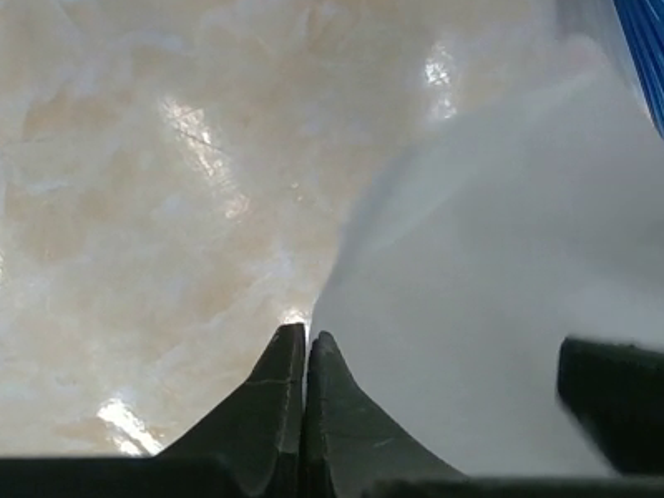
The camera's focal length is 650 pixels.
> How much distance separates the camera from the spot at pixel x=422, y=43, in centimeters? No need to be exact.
25 centimeters
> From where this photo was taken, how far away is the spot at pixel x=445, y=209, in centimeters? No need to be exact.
29 centimeters
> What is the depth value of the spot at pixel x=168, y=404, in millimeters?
295 millimeters
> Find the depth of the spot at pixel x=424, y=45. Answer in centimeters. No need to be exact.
25 centimeters
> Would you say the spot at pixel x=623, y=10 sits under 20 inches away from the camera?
Yes
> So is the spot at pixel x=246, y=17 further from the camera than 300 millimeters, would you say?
No
